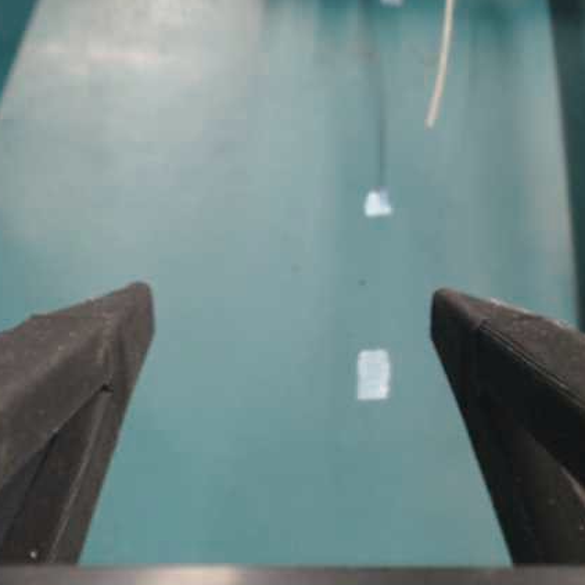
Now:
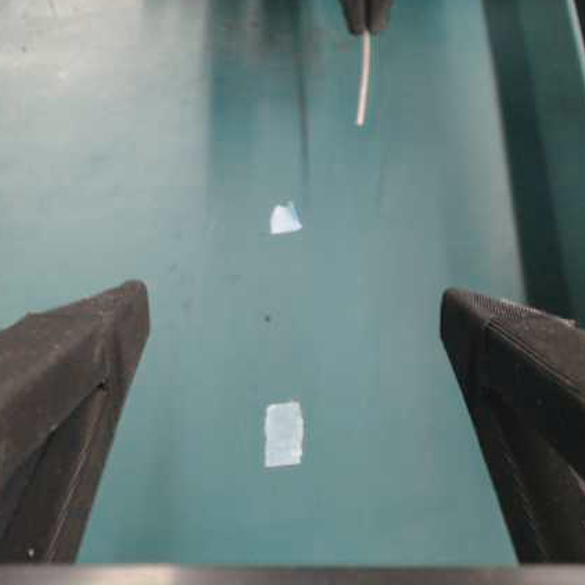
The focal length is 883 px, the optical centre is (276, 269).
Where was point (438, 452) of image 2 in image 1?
hidden
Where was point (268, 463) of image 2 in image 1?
[359, 396]
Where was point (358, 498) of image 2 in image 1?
[430, 427]
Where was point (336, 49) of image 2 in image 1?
[424, 64]
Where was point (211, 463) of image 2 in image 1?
[313, 393]
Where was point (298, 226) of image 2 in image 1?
[388, 209]
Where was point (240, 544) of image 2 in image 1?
[335, 455]
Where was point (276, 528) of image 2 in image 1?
[364, 446]
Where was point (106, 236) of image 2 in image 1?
[229, 209]
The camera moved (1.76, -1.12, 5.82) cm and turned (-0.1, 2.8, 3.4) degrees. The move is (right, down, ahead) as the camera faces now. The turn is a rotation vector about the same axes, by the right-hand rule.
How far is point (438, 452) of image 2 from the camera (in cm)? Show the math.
In image 1: hidden, so can't triangulate
Estimated depth ≈ 23.5 cm
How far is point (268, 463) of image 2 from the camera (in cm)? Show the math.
In image 1: (359, 396)
Lens distortion: small
With the camera's turn undone = (359, 396) rotated by (0.1, -2.8, -3.4) degrees = (323, 390)
Disparity in y = 390 - 463 = -73 px
Pixels from centre = 390 - 269 = 121 px
Depth = (focal length · move down - pixels from centre · move ahead) / disparity = (883 · (-1.12) - 121 · 5.82) / (-73) = (-988.96 - 704.22) / (-73) = -1693.18 / (-73) = 23.2 cm
